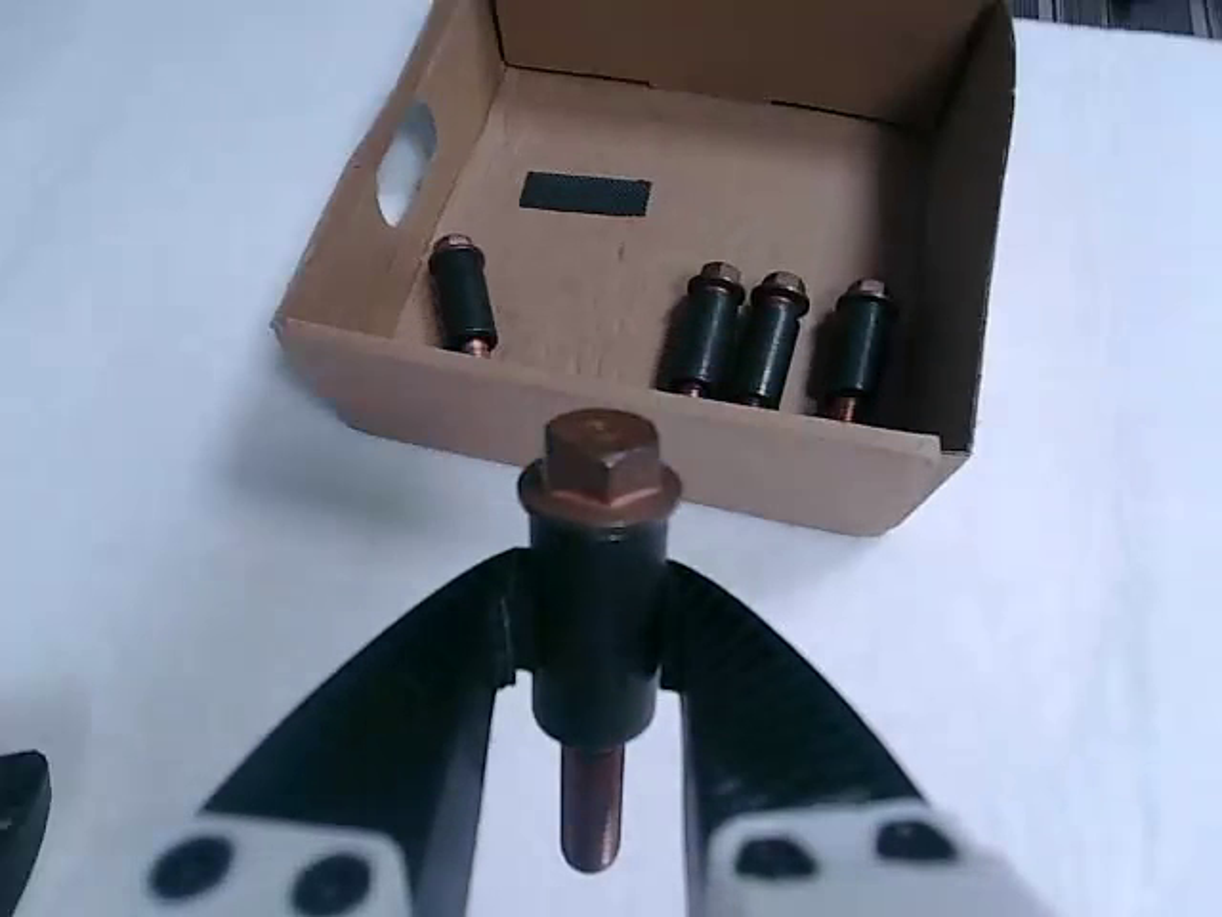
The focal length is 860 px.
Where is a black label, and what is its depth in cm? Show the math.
Pixel: (585, 195)
Edge pixels: (522, 189), (648, 200)
Size in pixels = sqrt((648 - 522)**2 + (200 - 189)**2) = 126 px
Real size ~ 4.9 cm
Depth = focal length * real size / size in pixels = 860 * 4.9 / 126 = 33.4 cm
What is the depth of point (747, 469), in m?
0.238
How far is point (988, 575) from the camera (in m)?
0.264
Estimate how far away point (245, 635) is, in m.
0.268
